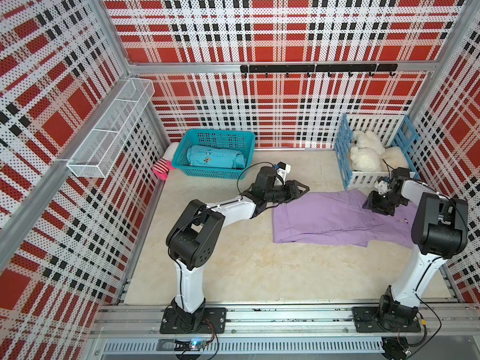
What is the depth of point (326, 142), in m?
1.269
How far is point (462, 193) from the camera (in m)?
0.830
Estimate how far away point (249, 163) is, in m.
1.079
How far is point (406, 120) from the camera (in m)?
1.099
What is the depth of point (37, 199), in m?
0.546
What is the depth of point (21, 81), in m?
0.544
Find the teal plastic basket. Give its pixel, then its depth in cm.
(219, 154), 109.7 cm
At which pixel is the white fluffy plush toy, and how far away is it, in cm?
(367, 148), 101.8 cm
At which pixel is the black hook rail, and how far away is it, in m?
(372, 68), 0.900 m
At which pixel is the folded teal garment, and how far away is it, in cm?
(197, 156), 110.0 cm
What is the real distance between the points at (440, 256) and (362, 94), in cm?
72.6
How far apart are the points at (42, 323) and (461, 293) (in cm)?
126.9
